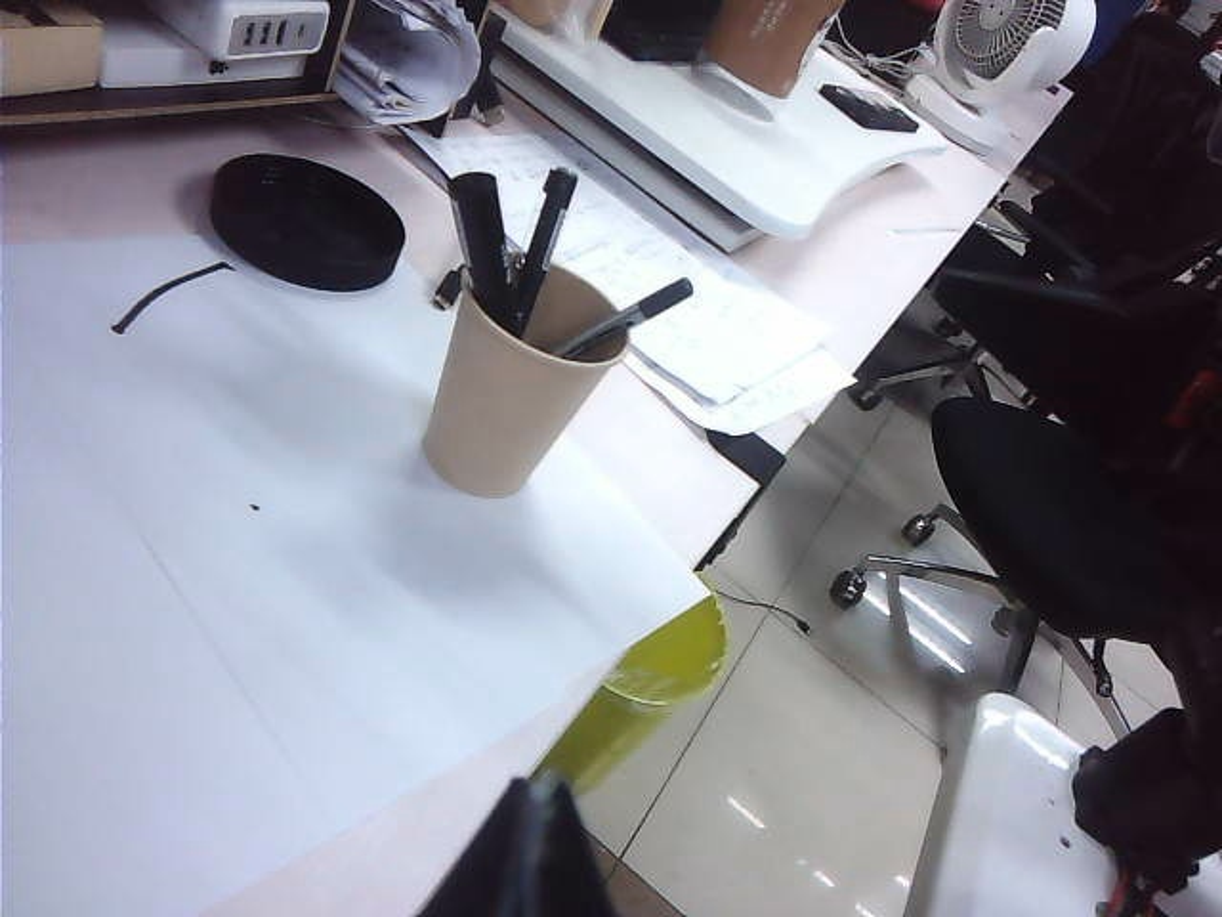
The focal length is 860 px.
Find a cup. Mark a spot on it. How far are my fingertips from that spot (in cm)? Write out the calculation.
Where the fingertips would meet: pixel (542, 808), depth ≈ 9.5 cm
Cup: pixel (510, 396), depth ≈ 35.2 cm
Ahead = object depth − fingertip depth = 35.2 − 9.5 = 25.7 cm
Right of the fingertips ≈ -3.8 cm
Down from the fingertips ≈ -6.4 cm
Distance = √(ahead² + right² + down²) = √(25.7² + (-3.8)² + (-6.4)²) = 26.8 cm
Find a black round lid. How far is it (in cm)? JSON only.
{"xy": [298, 218], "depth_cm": 48.0}
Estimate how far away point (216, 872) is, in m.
0.246
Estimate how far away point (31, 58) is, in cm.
37.1
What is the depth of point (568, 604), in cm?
37.7
